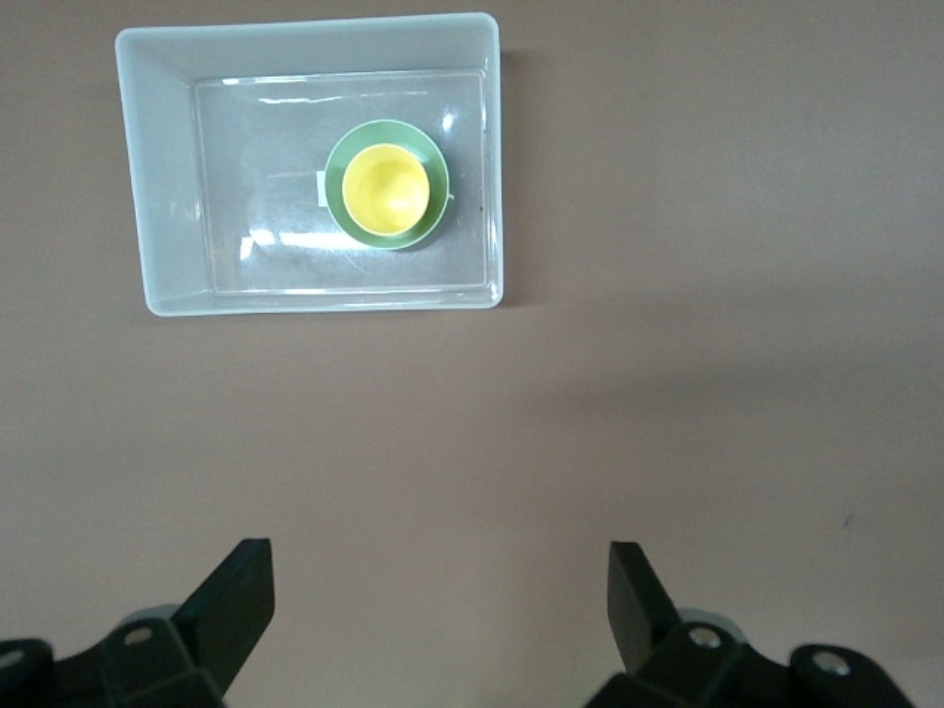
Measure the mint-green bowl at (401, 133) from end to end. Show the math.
Real span ≈ 12.1 cm
Endpoints: (387, 120), (387, 248)
Span in pixels = 248 − 120 = 128 px
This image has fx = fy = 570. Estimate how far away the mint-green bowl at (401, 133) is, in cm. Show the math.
Distance = focal length × real span ÷ span in pixels = 570 × 12.1 ÷ 128 = 53.9 cm
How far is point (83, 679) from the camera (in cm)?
10.1
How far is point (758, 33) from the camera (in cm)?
54.7
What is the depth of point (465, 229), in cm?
58.9
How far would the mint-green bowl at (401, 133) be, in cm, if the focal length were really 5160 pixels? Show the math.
Distance = focal length × real span ÷ span in pixels = 5160 × 12.1 ÷ 128 = 487.8 cm
